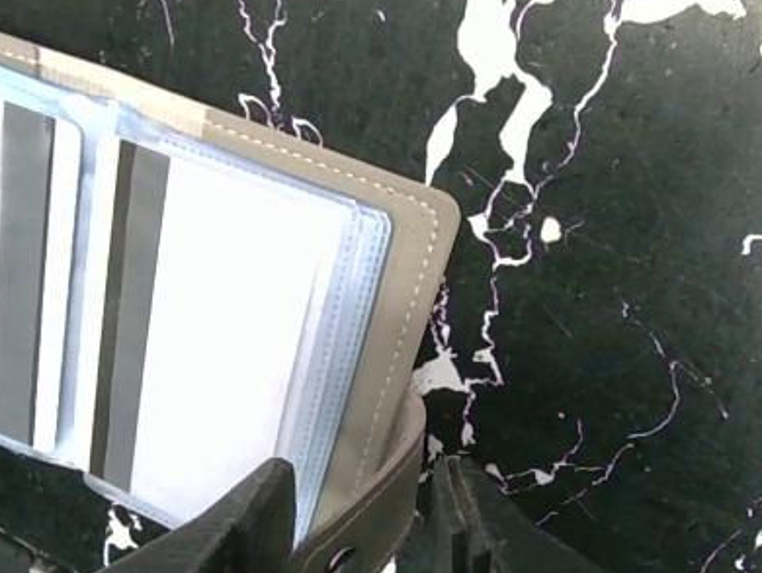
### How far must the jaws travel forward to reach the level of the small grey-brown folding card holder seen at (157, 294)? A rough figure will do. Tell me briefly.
About 40 mm, forward only.

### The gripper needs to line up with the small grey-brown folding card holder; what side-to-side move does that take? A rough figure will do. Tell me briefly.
Close to 45 mm to the left.

